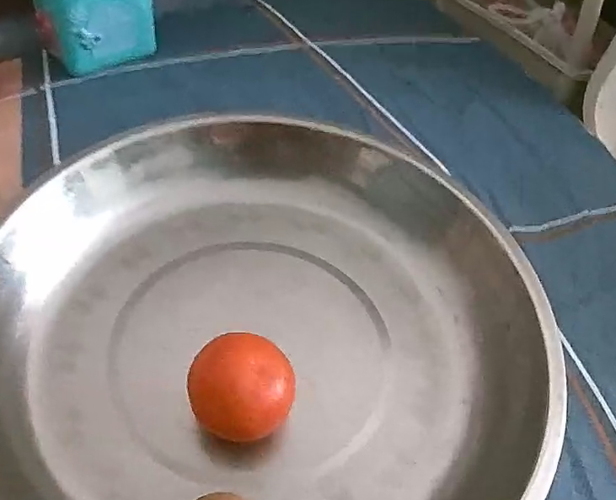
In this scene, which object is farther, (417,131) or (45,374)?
(417,131)

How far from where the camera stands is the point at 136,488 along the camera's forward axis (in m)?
0.15

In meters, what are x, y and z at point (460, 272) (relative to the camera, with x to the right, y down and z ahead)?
(0.068, 0.007, 0.225)

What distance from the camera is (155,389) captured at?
0.18 metres

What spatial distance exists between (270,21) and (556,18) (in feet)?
1.03

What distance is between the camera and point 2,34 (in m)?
0.35

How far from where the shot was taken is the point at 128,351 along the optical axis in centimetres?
19.3

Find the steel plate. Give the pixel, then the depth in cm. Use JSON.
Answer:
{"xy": [355, 217], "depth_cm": 25.1}

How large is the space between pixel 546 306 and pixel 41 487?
0.20 meters

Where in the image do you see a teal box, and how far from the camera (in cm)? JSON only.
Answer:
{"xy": [93, 12], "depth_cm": 31.2}

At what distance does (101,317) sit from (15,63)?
290 millimetres

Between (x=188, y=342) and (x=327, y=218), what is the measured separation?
3.66 inches

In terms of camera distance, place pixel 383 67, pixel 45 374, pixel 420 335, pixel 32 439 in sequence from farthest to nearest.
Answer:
pixel 383 67, pixel 420 335, pixel 45 374, pixel 32 439

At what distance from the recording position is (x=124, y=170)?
0.23m

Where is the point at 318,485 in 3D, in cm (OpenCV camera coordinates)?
(0.6, 8.0, 16.6)

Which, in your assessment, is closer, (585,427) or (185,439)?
(185,439)

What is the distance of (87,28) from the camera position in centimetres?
31.8

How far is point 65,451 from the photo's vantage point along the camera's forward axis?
0.16 meters

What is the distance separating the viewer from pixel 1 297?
18.1cm
